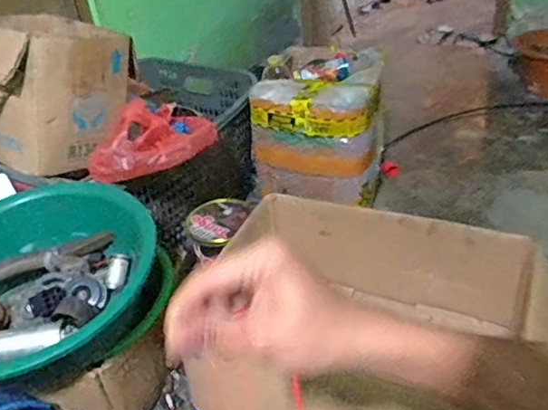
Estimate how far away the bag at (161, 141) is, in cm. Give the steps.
Edges: (88, 167), (217, 131)
True size: about 24.3 cm
Size in pixels = sqrt((217 - 88)^2 + (167 - 131)^2) = 134 px
Focal length: about 540 px
Depth = focal length * true size / size in pixels = 540 * 24.3 / 134 = 97.9 cm
